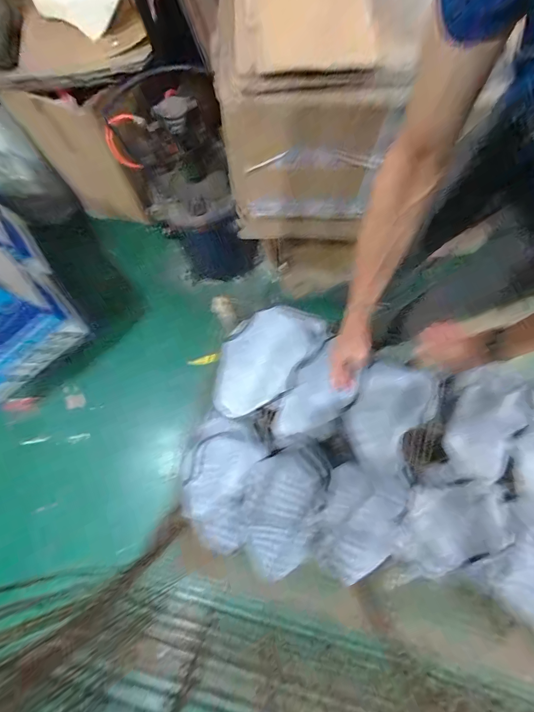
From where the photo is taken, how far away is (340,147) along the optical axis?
69.7 cm

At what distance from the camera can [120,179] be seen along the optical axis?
1378 millimetres

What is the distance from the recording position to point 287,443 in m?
0.72

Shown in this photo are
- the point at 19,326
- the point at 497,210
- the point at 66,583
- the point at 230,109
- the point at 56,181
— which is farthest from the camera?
the point at 56,181

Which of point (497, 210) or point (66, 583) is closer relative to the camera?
point (497, 210)

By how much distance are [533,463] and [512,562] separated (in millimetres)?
245

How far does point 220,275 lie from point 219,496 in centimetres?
95.2

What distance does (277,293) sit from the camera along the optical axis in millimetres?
1293

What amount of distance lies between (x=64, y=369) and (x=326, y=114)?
1.26 metres

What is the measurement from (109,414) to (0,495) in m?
0.48

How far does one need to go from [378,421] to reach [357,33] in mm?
956

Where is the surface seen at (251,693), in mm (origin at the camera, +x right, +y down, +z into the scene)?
(-28, 622, 499)

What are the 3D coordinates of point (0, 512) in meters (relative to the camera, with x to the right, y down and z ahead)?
(-1.059, 0.625, 1.084)

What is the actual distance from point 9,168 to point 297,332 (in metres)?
1.48

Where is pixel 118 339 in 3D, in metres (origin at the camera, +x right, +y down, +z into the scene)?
(-0.654, -0.073, 1.209)

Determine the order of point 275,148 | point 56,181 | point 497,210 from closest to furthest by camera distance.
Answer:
point 497,210, point 275,148, point 56,181

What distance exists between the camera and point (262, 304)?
1.29 meters

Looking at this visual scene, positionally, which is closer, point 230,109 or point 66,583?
point 230,109

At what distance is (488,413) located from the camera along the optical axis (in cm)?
69.9

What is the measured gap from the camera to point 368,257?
0.44 m

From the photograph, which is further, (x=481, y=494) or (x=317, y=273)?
(x=317, y=273)

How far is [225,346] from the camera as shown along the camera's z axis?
2.289 ft

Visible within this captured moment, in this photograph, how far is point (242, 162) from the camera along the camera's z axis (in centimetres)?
71.5
